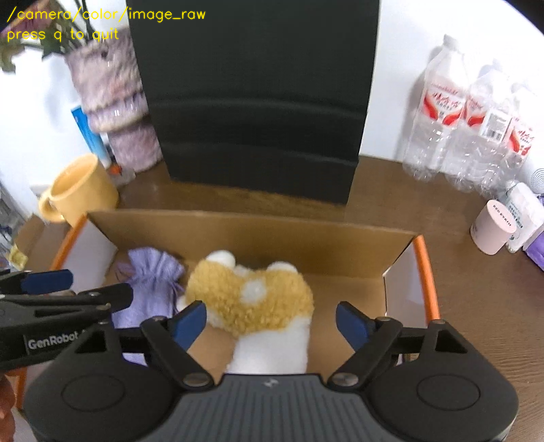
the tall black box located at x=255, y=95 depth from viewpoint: 0.215 m.
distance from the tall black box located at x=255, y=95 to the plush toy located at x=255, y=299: 0.188 m.
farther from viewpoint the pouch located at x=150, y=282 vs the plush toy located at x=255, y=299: The pouch.
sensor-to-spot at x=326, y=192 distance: 0.294 m.
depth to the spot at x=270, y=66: 0.186 m.
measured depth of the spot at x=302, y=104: 0.212 m.
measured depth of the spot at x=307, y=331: 0.172 m.
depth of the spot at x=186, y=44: 0.178 m.
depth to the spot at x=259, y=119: 0.238 m.
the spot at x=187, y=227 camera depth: 0.216 m.
